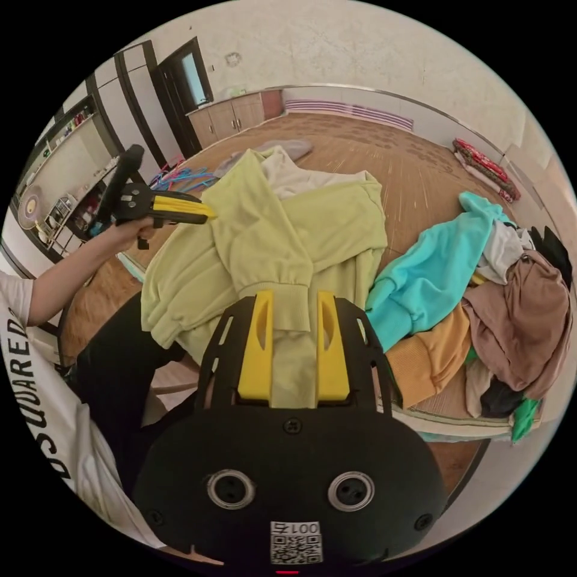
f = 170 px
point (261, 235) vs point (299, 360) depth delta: 6.0 centimeters
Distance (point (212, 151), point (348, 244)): 114.1 centimeters
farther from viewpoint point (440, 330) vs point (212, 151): point (212, 151)
